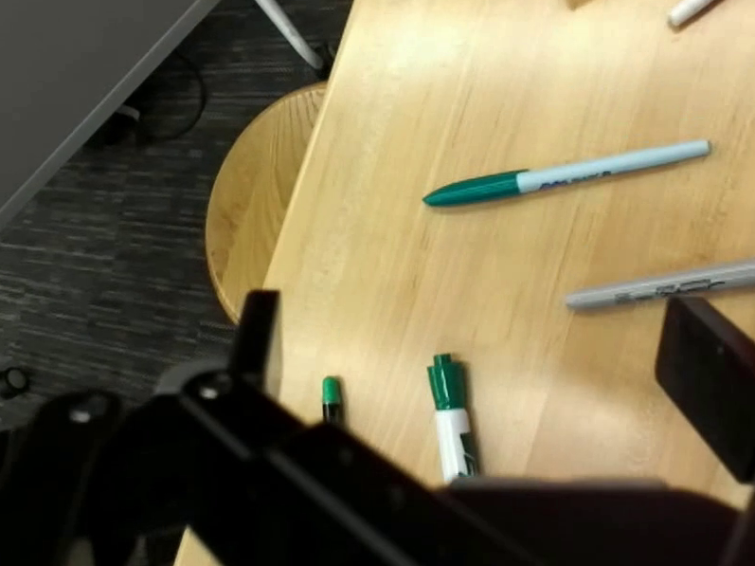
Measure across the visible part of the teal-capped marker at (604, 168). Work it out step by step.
Real span: about 14.2 cm
Edges: (424, 199), (710, 151)
Apparent span = sqrt((710 - 424)^2 + (199 - 151)^2) = 290 px
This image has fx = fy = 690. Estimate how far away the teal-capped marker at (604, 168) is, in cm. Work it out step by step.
Depth = focal length * real span / apparent span = 690 * 14.2 / 290 = 33.8 cm
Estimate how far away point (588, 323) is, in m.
0.348
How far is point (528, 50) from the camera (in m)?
0.384
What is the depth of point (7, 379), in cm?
190.7
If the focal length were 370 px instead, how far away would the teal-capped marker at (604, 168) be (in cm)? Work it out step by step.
Depth = focal length * real span / apparent span = 370 * 14.2 / 290 = 18.1 cm
